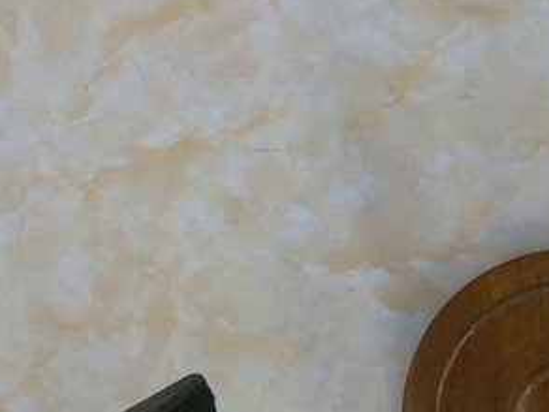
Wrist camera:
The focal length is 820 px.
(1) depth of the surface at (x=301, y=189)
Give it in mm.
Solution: 293 millimetres
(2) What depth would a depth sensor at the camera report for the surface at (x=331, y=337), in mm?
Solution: 283 millimetres
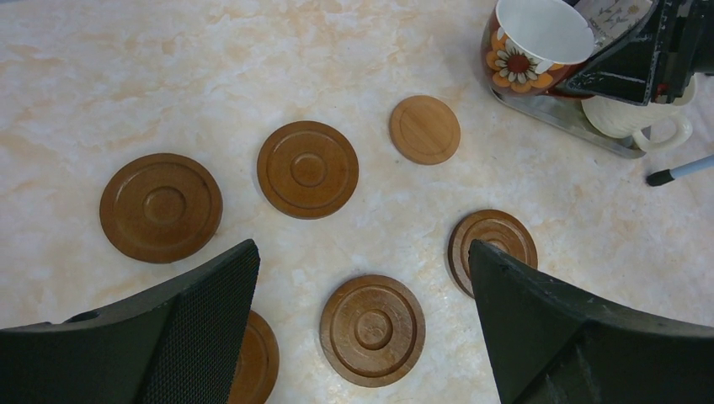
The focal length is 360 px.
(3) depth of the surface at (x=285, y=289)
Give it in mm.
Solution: 369 millimetres
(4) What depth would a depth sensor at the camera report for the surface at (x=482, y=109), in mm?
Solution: 475 millimetres
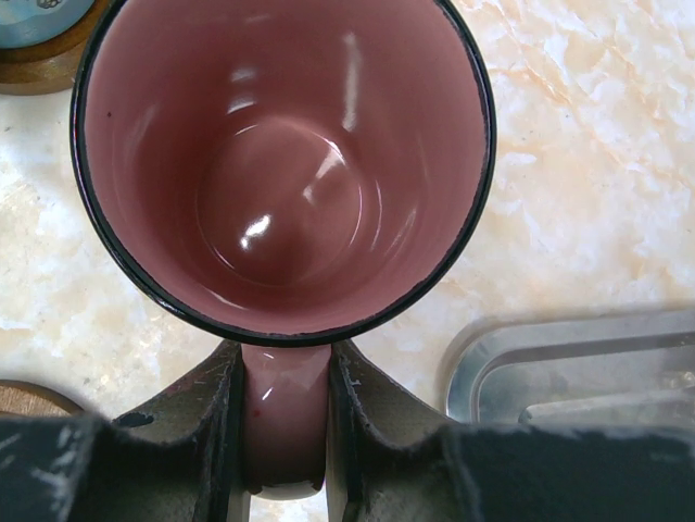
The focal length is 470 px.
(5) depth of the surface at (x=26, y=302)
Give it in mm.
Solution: 189 millimetres
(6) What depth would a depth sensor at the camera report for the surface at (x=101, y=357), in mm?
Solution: 194 millimetres
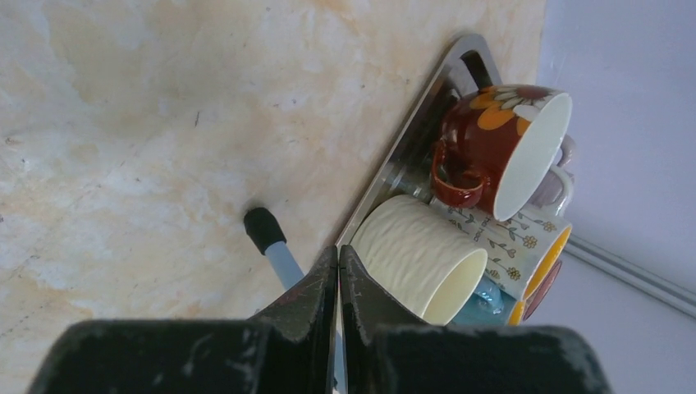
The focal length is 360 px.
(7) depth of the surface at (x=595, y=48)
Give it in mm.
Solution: 388 millimetres
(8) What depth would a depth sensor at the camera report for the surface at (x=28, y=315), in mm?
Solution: 159 millimetres
